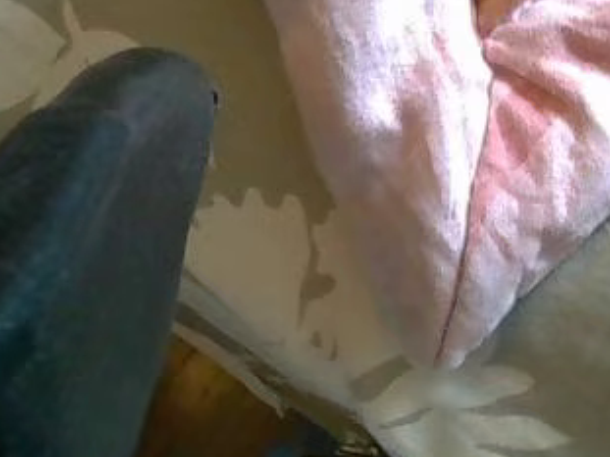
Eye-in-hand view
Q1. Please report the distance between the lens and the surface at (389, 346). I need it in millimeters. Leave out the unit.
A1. 177

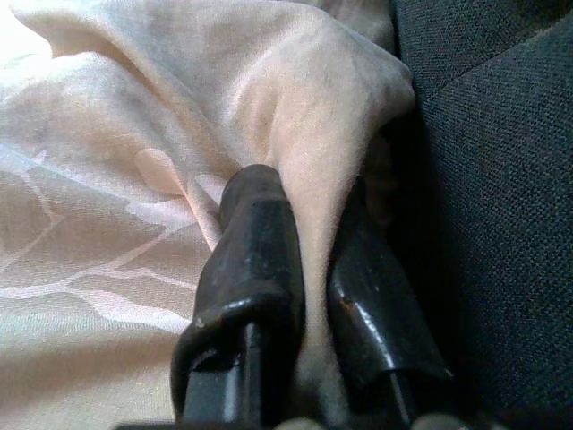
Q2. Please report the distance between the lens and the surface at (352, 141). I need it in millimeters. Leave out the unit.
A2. 67

